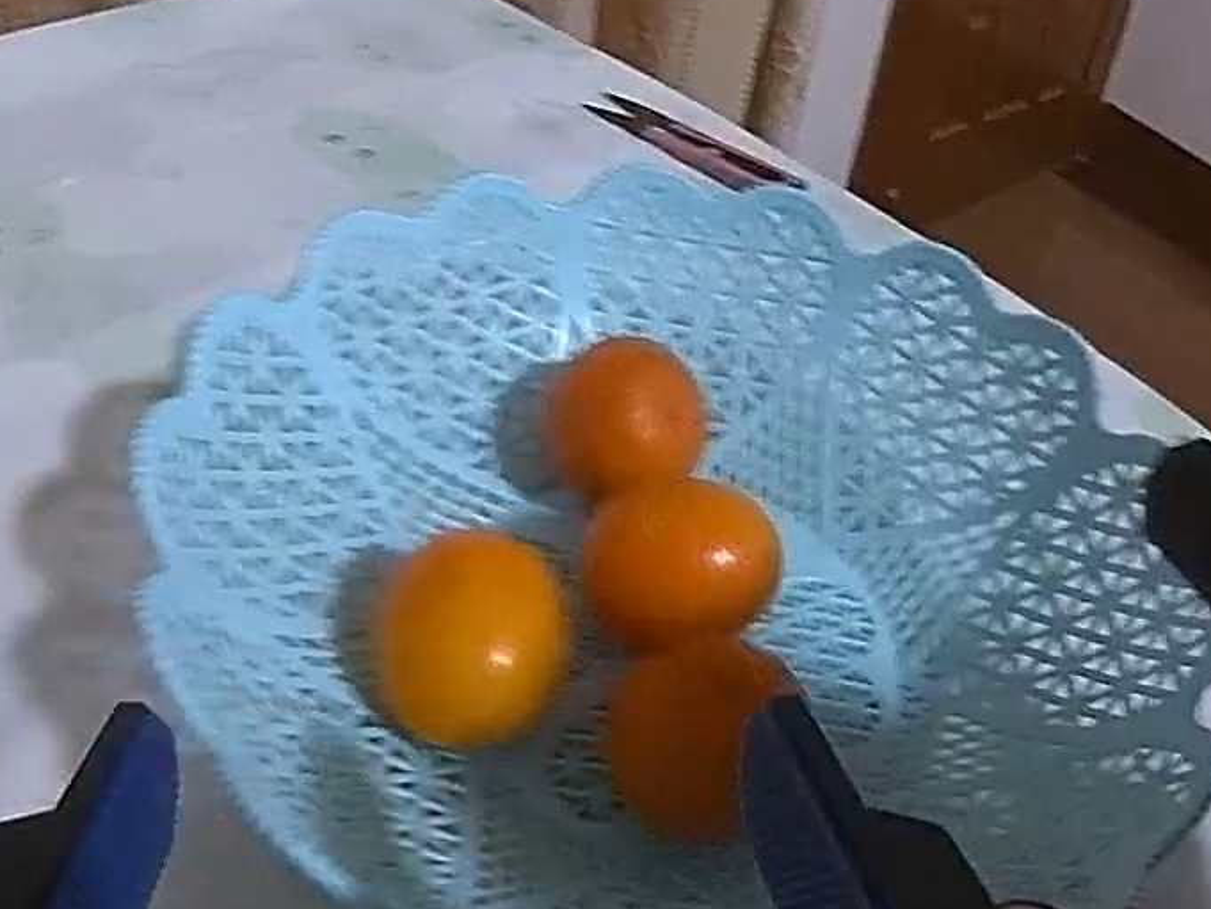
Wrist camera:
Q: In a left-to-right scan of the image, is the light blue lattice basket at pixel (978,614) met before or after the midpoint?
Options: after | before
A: after
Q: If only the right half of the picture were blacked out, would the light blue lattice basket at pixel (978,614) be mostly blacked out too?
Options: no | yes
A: yes
